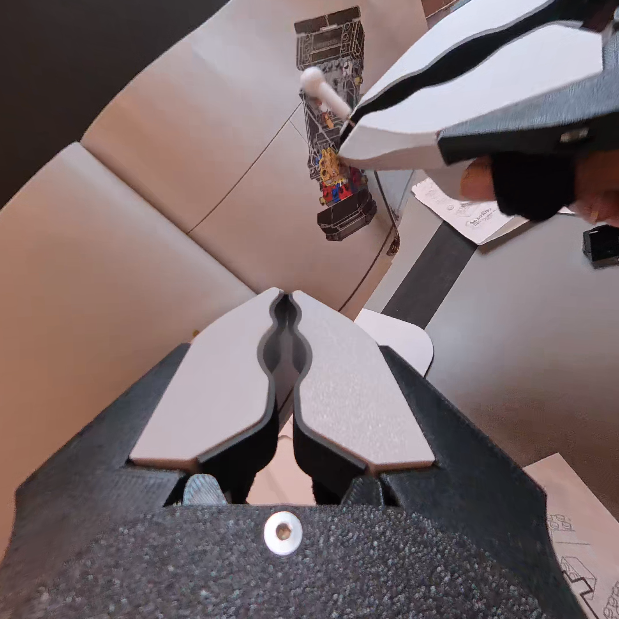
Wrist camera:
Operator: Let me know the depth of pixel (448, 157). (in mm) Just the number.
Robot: 116
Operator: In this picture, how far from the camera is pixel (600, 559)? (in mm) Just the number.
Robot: 197
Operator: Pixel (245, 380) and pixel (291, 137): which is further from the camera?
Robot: pixel (291, 137)
